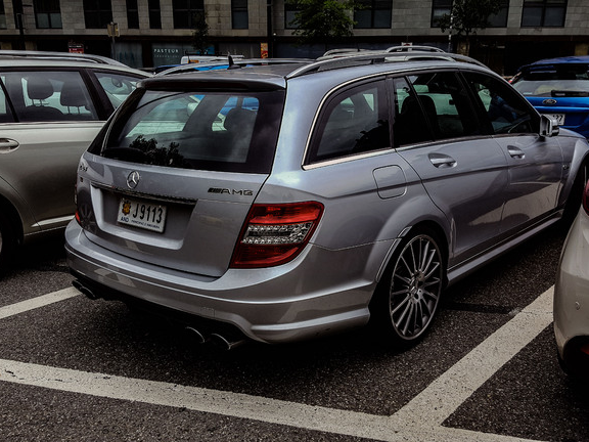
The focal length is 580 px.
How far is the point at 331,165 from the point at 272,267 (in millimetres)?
597

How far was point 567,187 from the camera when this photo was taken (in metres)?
4.95

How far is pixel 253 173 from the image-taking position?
2679mm

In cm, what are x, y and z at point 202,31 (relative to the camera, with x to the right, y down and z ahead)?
(-568, -1178, 3603)

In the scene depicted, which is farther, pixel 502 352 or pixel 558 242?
pixel 558 242

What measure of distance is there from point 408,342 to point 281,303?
1065 millimetres

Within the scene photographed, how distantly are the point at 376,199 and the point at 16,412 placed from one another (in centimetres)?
205

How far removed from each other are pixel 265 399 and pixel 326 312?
57 centimetres

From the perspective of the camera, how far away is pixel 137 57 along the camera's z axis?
130 feet

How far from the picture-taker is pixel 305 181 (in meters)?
2.68

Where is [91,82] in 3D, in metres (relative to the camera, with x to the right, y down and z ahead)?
(-1.82, -1.24, 5.22)

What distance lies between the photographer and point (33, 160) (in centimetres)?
461

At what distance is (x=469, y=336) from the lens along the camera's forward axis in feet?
11.7

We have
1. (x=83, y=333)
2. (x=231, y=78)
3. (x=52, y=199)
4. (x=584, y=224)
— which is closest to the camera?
(x=584, y=224)

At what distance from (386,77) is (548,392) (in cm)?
192

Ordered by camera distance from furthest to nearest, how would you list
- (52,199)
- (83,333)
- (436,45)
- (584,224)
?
(436,45)
(52,199)
(83,333)
(584,224)

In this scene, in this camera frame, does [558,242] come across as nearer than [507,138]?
No

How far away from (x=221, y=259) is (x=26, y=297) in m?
2.33

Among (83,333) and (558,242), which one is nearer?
(83,333)

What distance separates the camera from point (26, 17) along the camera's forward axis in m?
40.5

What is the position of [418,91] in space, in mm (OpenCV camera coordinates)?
(765, -796, 3549)

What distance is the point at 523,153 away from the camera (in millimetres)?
4220

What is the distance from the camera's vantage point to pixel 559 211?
497cm
